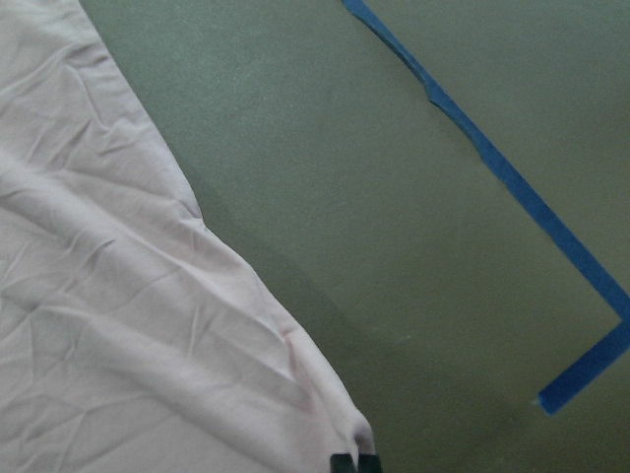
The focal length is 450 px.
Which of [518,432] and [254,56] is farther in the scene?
[254,56]

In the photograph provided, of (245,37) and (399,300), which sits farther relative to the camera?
(245,37)

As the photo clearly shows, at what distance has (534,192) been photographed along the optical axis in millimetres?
217

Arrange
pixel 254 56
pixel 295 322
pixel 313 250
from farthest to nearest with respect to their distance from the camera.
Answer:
pixel 254 56, pixel 313 250, pixel 295 322

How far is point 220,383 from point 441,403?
9.3 centimetres

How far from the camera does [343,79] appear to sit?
9.25 inches

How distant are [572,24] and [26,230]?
297 millimetres

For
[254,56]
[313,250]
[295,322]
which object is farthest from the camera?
[254,56]

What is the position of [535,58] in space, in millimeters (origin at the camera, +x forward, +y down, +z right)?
(237, -92, 115)

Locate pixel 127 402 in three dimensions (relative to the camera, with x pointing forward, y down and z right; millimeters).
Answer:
(193, 71, -80)

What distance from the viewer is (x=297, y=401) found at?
0.18 metres

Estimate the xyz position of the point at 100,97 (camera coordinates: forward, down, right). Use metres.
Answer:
(0.233, -0.071, -0.110)

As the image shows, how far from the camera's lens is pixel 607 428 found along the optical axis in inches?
7.43

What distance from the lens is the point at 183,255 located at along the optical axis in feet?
0.68

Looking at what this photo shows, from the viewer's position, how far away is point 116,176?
0.22 meters

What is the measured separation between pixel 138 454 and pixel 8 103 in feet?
0.61

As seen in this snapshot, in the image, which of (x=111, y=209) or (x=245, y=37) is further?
(x=245, y=37)

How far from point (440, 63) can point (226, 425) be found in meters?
0.20

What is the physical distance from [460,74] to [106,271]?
199 mm

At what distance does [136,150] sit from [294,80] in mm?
87

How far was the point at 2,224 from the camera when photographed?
0.707 feet

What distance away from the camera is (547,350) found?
19.8 cm

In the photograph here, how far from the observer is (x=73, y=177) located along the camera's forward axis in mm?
221
